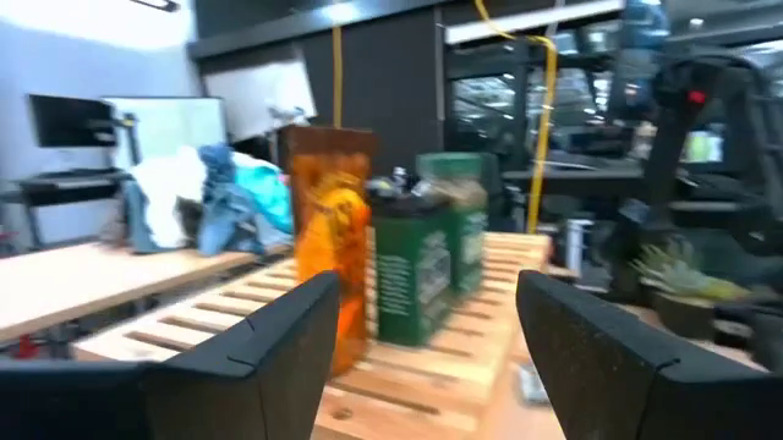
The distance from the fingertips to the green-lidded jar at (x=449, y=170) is 7 inches.
